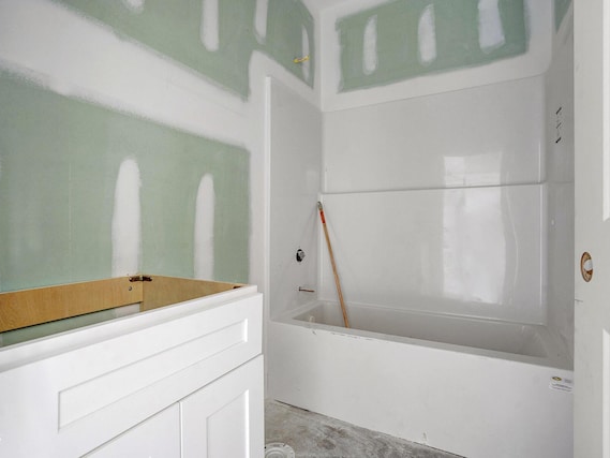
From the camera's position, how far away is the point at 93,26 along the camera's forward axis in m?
1.01

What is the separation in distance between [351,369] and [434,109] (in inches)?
69.5

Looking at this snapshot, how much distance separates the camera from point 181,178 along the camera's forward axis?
52.4 inches

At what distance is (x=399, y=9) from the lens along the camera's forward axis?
2165mm

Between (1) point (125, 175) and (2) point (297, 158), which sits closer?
(1) point (125, 175)

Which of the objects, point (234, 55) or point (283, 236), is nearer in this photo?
point (234, 55)

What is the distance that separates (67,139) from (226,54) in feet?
3.05

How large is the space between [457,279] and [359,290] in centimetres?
68

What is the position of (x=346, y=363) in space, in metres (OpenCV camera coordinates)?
(0.21, 0.68, 1.56)

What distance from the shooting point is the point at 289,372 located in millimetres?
1708

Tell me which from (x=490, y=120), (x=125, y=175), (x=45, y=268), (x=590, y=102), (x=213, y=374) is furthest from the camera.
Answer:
(x=490, y=120)

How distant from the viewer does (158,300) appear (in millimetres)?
1113

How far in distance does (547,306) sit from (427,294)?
0.65 meters

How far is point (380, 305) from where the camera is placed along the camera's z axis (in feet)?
7.27

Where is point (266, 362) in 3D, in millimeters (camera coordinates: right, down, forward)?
(-228, 787, 1807)

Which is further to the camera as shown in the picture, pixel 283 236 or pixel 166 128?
pixel 283 236

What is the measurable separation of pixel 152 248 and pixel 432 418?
1.43m

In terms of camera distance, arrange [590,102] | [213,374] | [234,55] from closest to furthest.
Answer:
1. [590,102]
2. [213,374]
3. [234,55]

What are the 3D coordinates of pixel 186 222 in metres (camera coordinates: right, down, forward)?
(-0.53, -0.03, 1.36)

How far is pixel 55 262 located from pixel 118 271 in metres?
0.20

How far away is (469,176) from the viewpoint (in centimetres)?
201

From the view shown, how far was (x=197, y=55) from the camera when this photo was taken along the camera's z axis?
140cm

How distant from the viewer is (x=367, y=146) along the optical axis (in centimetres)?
233
